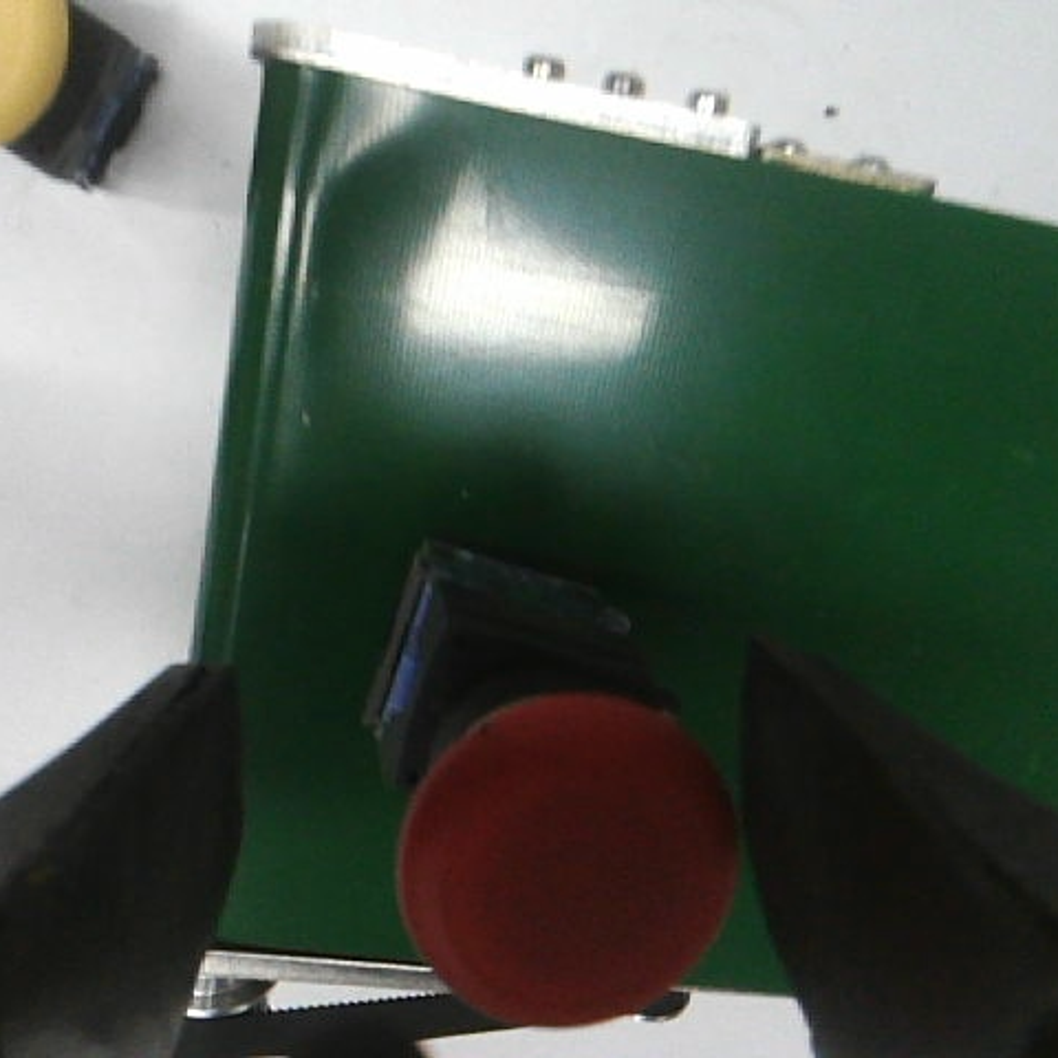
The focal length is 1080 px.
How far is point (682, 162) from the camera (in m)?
0.178
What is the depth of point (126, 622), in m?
0.254
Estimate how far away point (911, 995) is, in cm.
8.8
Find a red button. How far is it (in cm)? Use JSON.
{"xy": [567, 843], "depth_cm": 11.2}
